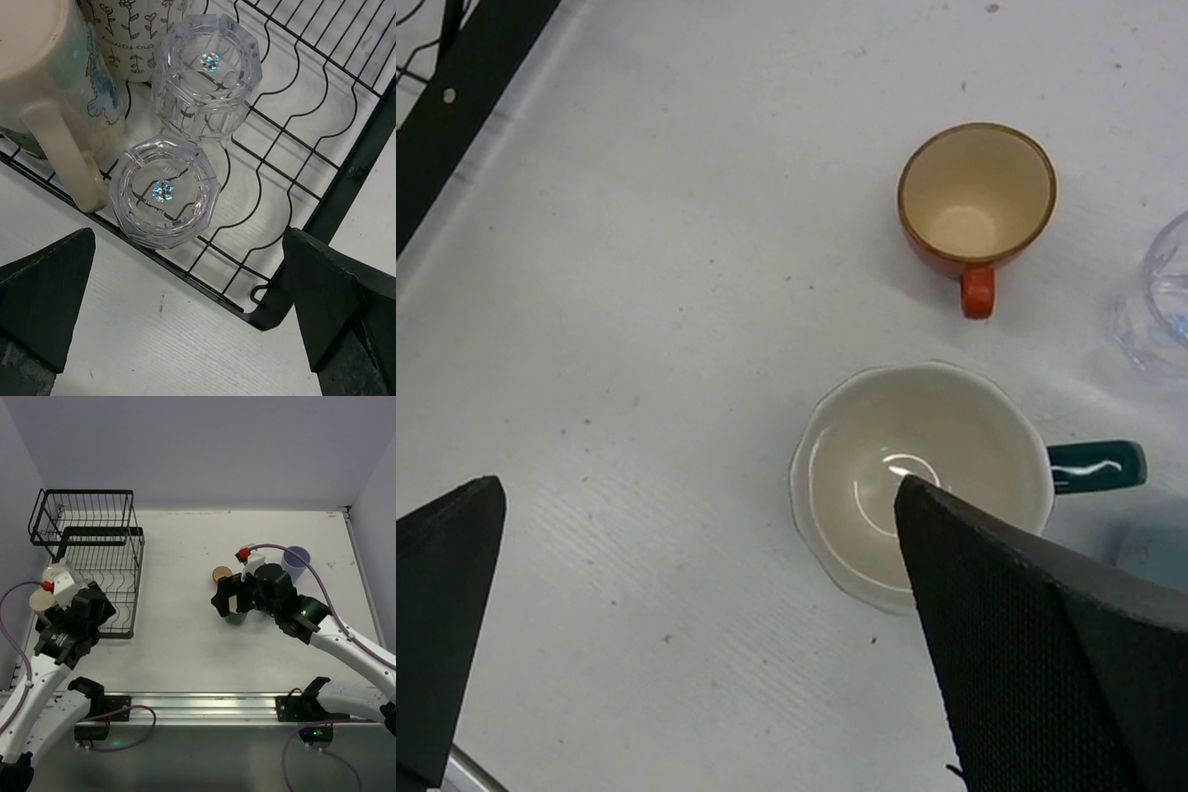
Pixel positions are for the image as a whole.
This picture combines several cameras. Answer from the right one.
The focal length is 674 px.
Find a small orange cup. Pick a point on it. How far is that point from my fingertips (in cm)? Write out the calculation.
Where the fingertips would meet: at (695, 480), depth ≈ 14.9 cm
Small orange cup: at (976, 200), depth ≈ 32.4 cm
Forward = object depth - fingertip depth = 32.4 - 14.9 = 17.5 cm
Right of the fingertips ≈ 13.5 cm
Down from the fingertips ≈ -11.5 cm
Total distance = √(forward² + right² + down²) = √(17.5² + 13.5² + (-11.5)²) = 24.9 cm
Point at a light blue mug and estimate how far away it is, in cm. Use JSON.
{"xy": [1175, 551], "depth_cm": 21.9}
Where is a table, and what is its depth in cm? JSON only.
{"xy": [705, 647], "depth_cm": 33.6}
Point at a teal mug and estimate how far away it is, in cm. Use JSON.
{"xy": [860, 450], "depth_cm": 24.4}
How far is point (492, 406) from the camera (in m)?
0.386
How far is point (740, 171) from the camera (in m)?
0.373
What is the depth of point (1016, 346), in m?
0.324
